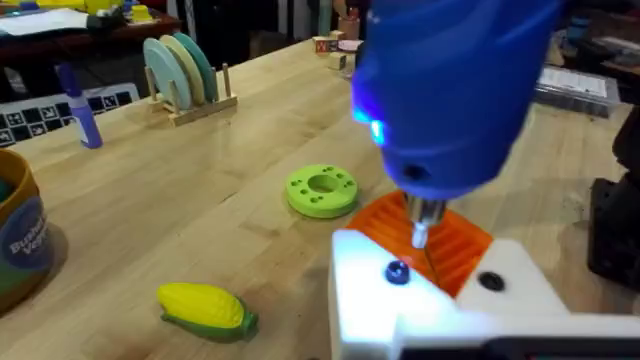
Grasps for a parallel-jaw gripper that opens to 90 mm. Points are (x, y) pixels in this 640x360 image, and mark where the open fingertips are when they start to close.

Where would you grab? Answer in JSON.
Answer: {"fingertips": [[177, 346], [225, 287]]}

